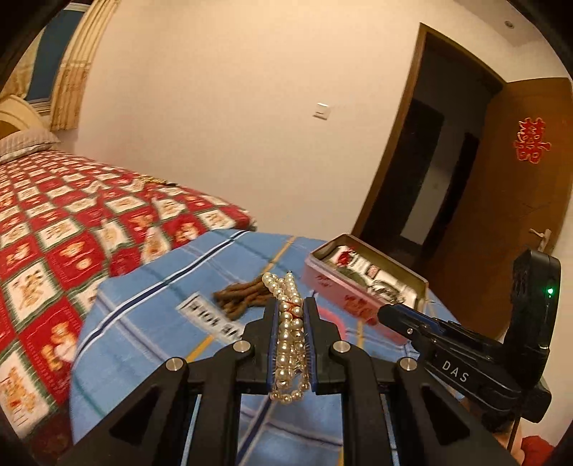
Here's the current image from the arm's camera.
(1) What's the as-the-crow-flies distance from the spot at (316, 157) to the spot at (284, 141)?
[a] 1.2 ft [b] 0.5 ft [c] 0.7 ft
Solution: c
(2) What distance separates the spot at (316, 157) from the camera?
[a] 7.0 ft [b] 4.1 ft
Solution: b
(3) Which of these two is further from the camera: the spot at (136, 357), the spot at (378, 378)?
[a] the spot at (136, 357) [b] the spot at (378, 378)
Solution: a
